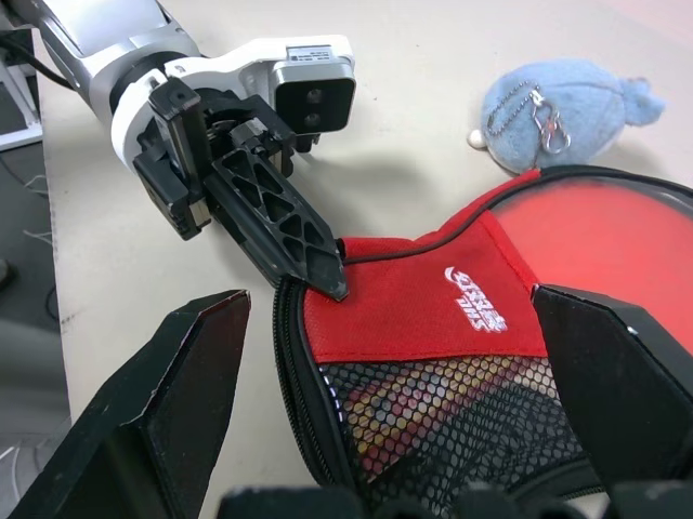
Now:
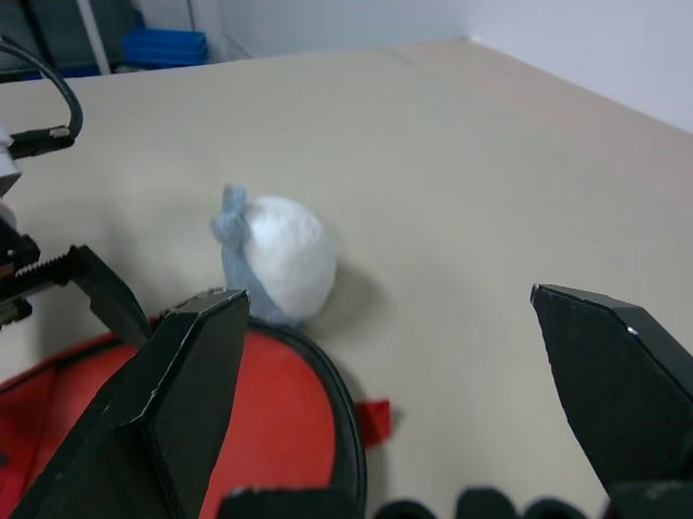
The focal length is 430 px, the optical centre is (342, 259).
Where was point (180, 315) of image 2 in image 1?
on the gripper
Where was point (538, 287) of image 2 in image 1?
on the gripper
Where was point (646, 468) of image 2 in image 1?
on the gripper
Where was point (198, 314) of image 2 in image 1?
on the gripper
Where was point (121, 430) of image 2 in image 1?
on the gripper
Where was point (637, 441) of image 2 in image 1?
on the gripper
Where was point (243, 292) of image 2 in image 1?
on the gripper
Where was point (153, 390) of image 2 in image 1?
on the gripper
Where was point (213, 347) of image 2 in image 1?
on the gripper
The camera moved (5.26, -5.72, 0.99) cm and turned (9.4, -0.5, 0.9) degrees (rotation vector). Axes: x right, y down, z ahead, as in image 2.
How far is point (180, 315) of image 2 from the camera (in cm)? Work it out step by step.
Same point in image 1: it moves with the camera, so can't triangulate
Depth: about 7.7 cm
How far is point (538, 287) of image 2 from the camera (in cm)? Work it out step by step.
Same point in image 1: it moves with the camera, so can't triangulate
Depth: about 10.2 cm
